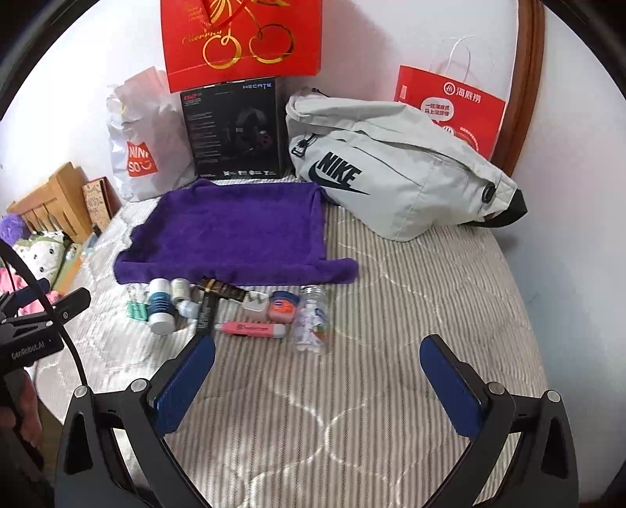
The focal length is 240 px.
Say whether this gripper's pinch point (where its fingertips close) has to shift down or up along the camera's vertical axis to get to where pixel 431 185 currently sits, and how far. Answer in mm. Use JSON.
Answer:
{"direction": "up", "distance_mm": 146}

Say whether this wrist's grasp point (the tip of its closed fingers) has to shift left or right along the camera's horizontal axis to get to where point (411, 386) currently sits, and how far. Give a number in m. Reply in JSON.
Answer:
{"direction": "right", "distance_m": 0.107}

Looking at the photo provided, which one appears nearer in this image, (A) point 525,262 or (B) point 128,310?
(B) point 128,310

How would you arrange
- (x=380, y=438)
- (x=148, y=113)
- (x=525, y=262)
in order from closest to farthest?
(x=380, y=438) → (x=148, y=113) → (x=525, y=262)

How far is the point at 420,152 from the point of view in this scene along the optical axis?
284 mm

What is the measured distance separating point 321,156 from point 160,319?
368mm

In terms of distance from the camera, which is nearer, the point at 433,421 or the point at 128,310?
the point at 433,421

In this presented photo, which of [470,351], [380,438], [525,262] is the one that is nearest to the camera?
[380,438]

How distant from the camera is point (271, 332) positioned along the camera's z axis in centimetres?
27.4

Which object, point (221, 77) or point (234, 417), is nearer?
point (234, 417)

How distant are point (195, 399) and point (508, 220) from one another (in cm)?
59.0

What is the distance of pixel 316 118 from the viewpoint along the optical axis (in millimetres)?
369

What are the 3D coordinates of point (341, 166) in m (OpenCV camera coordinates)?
(0.039, -0.166, 0.376)

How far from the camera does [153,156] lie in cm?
37.7

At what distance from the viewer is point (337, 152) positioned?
37.9cm

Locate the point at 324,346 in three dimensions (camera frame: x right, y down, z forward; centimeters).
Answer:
(0.8, 9.5, 27.5)

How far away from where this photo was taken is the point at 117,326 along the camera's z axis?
0.27 m

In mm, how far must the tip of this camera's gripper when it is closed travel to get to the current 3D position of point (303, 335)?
161

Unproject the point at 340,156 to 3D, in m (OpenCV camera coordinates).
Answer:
(0.036, -0.185, 0.376)

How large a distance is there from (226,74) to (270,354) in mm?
484

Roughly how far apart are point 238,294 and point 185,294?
0.253 feet

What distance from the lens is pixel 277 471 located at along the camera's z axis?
0.18 m

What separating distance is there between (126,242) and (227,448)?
439mm

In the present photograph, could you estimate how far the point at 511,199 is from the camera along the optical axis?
0.32m

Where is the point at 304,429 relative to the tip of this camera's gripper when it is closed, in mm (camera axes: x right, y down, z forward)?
(-16, 135, 81)

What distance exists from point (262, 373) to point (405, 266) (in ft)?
0.84

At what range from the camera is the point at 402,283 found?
337mm
